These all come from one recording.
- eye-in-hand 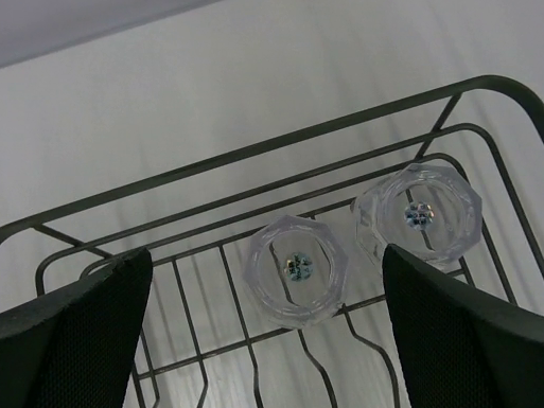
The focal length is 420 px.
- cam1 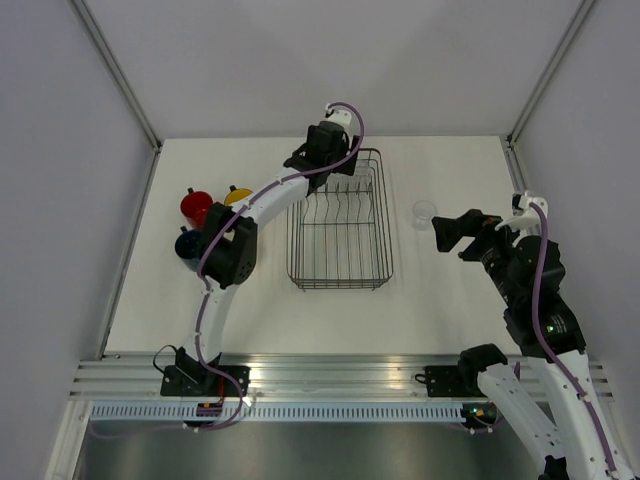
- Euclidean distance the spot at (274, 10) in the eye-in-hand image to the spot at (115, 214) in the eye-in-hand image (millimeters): 191
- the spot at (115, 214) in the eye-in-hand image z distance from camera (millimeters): 287
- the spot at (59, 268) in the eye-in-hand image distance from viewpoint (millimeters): 281
